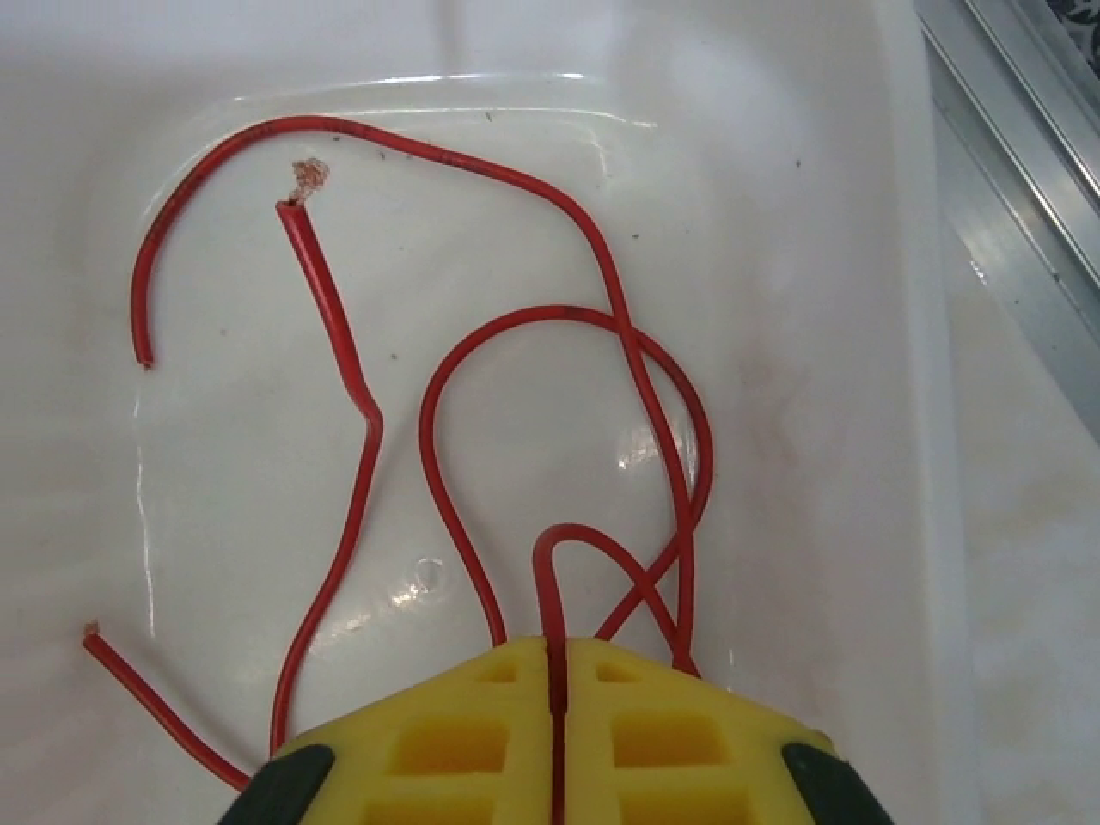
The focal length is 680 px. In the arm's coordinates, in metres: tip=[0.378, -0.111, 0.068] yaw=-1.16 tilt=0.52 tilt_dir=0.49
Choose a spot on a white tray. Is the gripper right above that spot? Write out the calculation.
White tray: pixel (743, 145)
Spot straight below the gripper: (564, 598)
Offset right in the image ≈ 0.036 m
Offset up in the image ≈ 0.090 m
Image right, in the arm's axes = (cos(yaw), sin(yaw)) = (cos(-1.16), sin(-1.16)) = (0.399, -0.917)
Image up, in the arm's axes = (-sin(yaw), cos(yaw)) = (0.917, 0.399)
Move = offset right × image right + offset up × image up = 0.036 × (0.399, -0.917) + 0.090 × (0.917, 0.399) = (0.097, 0.003) m
New position = tip + move = (0.378, -0.111) + (0.097, 0.003) = (0.475, -0.108) m
Distance to move = √(0.097² + 0.003²) = 0.097 m
Lined up (within 0.02 m)? 0.097 ≥ 0.02, so no
